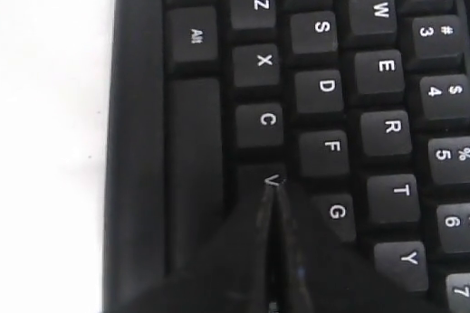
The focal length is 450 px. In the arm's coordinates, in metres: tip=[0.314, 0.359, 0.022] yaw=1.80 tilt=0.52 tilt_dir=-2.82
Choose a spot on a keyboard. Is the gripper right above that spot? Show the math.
Keyboard: pixel (360, 57)
Spot straight below the gripper: (274, 234)
Gap right in the picture ≈ 0.025 m
Gap up in the picture ≈ 0.054 m
Picture right, in the arm's axes = (cos(yaw), sin(yaw)) = (cos(1.80), sin(1.80)) = (-0.227, 0.974)
Picture up, in the arm's axes = (-sin(yaw), cos(yaw)) = (-0.974, -0.227)
Move = gap right × picture right + gap up × picture up = 0.025 × (-0.227, 0.974) + 0.054 × (-0.974, -0.227) = (-0.058, 0.012) m
Goal = tip + move = (0.314, 0.359) + (-0.058, 0.012) = (0.256, 0.371) m
Distance to move = √((-0.058)² + 0.012²) = 0.059 m
Lined up (within 0.02 m)? 0.059 ≥ 0.02, so no
